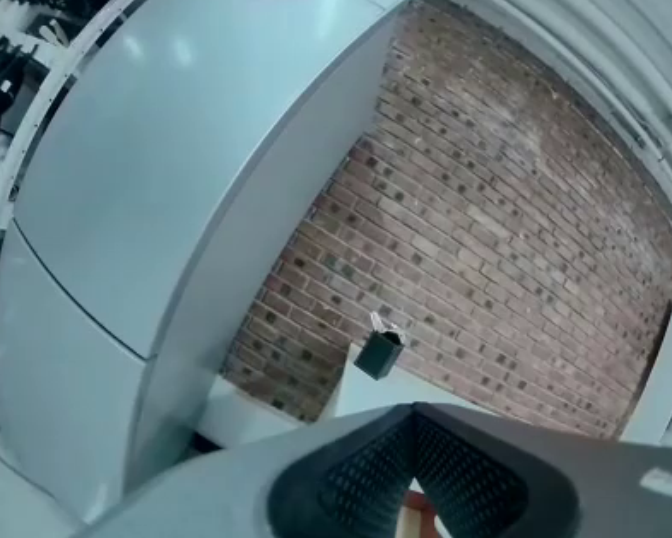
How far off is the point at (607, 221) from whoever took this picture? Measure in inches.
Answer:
~34.6 in
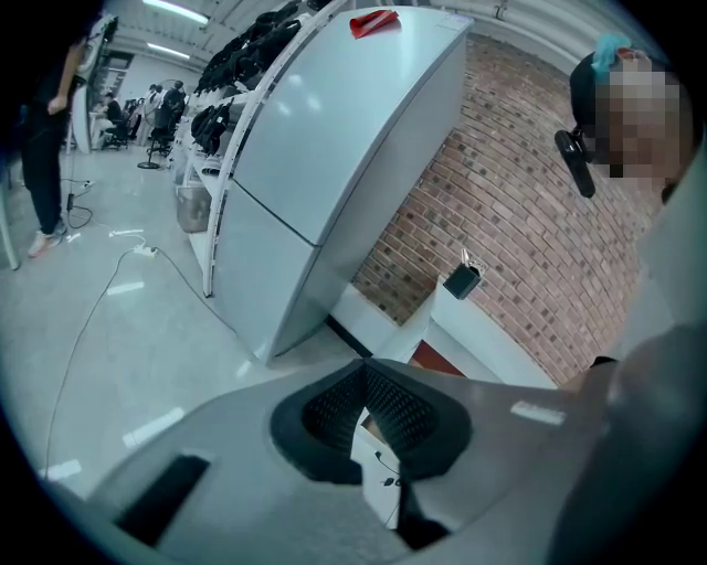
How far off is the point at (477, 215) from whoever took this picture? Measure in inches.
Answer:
~28.1 in
